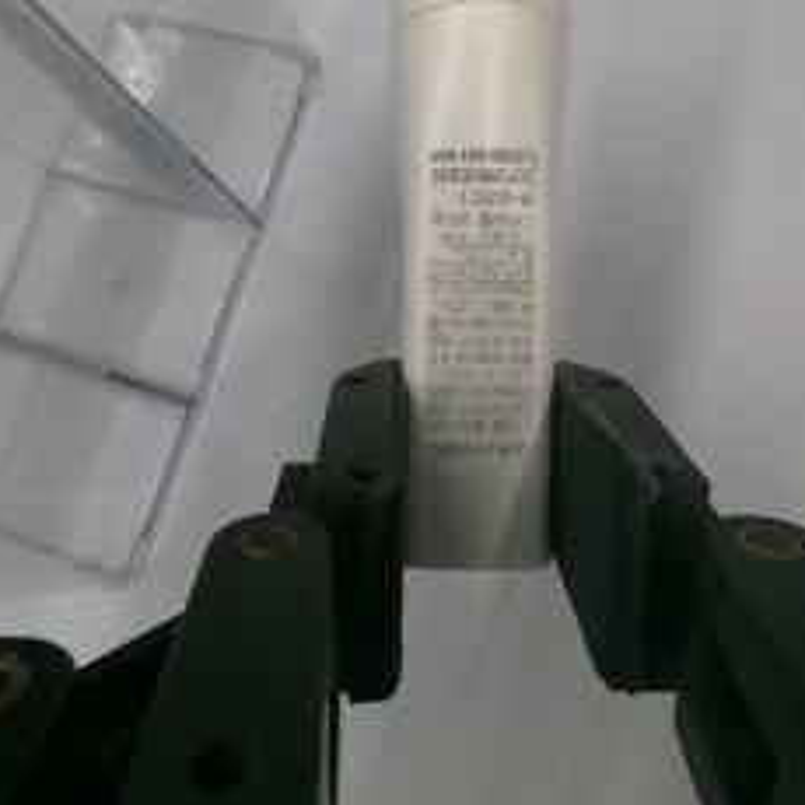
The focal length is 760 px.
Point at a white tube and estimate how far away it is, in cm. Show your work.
Pixel: (477, 47)
Endpoints: (407, 285), (551, 285)
Span in pixels = 551 - 407 = 144 px
True span: about 1.6 cm
Distance = focal length * true span / span in pixels = 760 * 1.6 / 144 = 8.4 cm
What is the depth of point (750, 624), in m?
0.061
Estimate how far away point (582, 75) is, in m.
0.158
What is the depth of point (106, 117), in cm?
17.8
